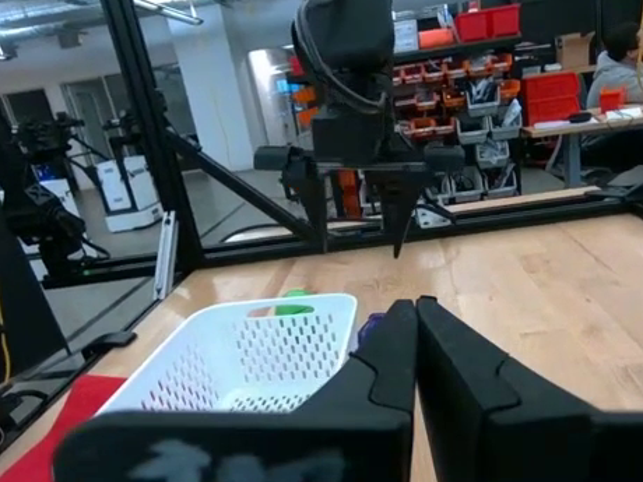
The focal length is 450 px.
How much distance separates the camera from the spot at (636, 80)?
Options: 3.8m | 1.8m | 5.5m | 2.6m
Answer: 1.8m
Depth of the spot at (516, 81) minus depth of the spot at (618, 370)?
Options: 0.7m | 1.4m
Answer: 1.4m
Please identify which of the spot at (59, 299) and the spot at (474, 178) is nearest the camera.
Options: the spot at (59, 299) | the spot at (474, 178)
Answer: the spot at (474, 178)
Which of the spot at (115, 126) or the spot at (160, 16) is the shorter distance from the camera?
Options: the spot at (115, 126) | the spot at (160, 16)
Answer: the spot at (115, 126)
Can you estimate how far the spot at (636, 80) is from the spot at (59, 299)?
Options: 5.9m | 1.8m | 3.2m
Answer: 3.2m
